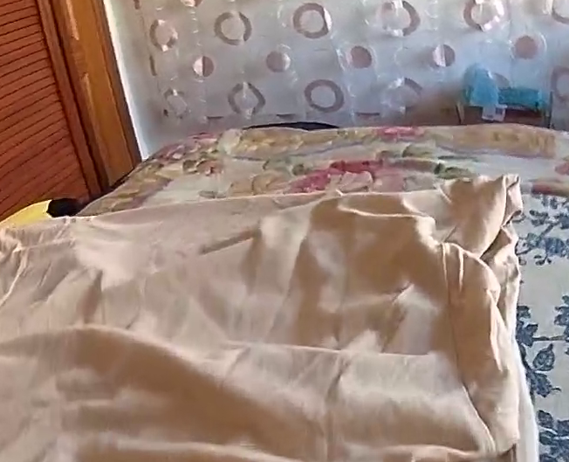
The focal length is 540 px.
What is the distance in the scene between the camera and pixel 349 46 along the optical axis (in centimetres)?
199.0

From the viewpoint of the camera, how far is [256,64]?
2.134m

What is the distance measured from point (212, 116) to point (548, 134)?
141.2cm

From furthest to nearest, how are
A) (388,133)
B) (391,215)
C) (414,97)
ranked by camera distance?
1. (414,97)
2. (388,133)
3. (391,215)

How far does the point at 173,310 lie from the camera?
1.185ft

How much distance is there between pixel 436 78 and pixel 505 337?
6.103 feet

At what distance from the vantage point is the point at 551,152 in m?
1.215

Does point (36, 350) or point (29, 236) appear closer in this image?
point (36, 350)

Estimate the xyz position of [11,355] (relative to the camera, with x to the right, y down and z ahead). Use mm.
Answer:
(-205, 77, 361)

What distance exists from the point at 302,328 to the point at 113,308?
0.154 m

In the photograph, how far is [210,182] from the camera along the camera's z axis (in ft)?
4.378

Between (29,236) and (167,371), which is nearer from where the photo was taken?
(167,371)

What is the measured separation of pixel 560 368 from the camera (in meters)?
0.252

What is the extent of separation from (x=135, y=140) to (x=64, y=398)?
87.54 inches

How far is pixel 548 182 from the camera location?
107.1 cm

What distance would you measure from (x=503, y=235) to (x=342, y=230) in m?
0.102

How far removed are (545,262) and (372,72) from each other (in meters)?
1.795

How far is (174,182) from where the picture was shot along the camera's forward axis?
135.3cm

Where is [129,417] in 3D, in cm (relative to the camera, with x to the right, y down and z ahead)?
(-8.8, 9.7, 27.8)

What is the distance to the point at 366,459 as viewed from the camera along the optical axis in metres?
0.217

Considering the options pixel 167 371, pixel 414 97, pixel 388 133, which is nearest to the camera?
pixel 167 371

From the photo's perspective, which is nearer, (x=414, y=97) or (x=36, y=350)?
(x=36, y=350)

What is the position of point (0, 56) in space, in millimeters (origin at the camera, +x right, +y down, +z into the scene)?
(-660, -452, 1106)
